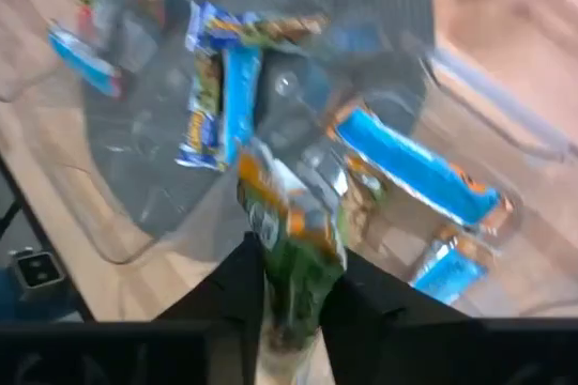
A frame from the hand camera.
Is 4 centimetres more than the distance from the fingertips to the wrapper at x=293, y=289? Yep.
